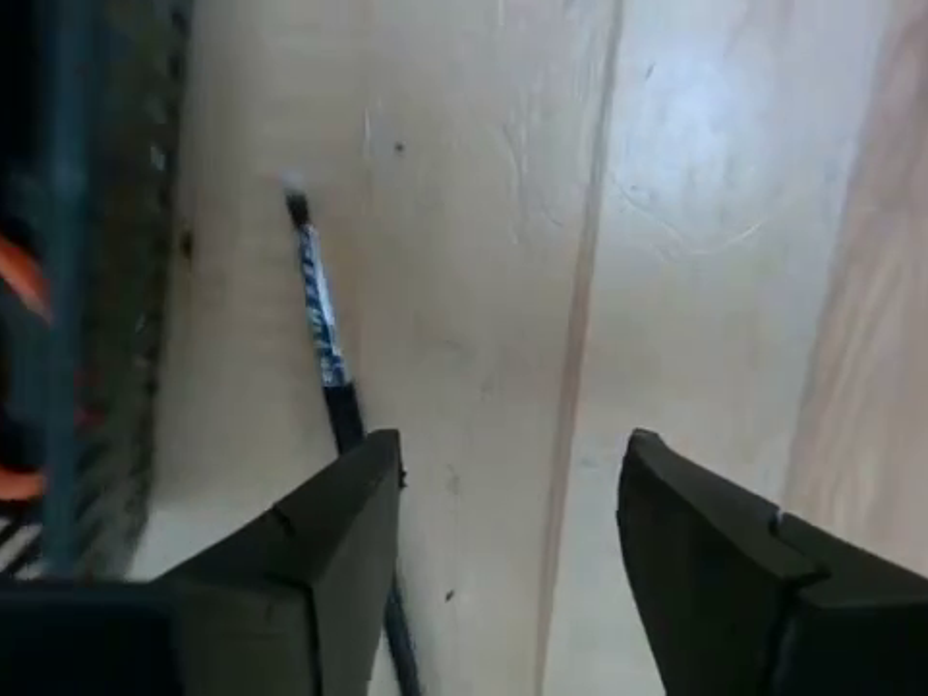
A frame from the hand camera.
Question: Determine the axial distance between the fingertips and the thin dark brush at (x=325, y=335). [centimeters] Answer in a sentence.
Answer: The forward distance from the fingertips along the gripper's axis to the thin dark brush at (x=325, y=335) is 2.1 cm.

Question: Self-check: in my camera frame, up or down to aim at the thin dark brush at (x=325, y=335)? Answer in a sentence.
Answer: To point straight at the thin dark brush at (x=325, y=335), the robot's hand shifts in its camera picture up.

